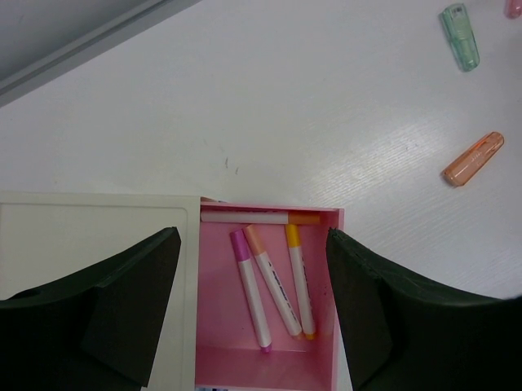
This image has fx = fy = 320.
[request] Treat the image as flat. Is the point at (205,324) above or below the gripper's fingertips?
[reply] In the image, the point at (205,324) is below the gripper's fingertips.
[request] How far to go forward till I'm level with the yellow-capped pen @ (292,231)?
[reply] Only counting the approach direction, the yellow-capped pen @ (292,231) is forward of the fingertip plane by 9.2 cm.
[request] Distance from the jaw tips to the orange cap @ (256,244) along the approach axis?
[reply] The forward offset of the orange cap @ (256,244) from the gripper's fingertips along the approach axis is 8.4 cm.
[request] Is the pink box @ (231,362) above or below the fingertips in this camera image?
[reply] The pink box @ (231,362) appears below the fingertips in the camera image.
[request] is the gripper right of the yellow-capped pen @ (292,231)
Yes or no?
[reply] no
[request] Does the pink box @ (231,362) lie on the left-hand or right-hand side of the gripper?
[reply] With respect to the fingers, the pink box is located on the left.
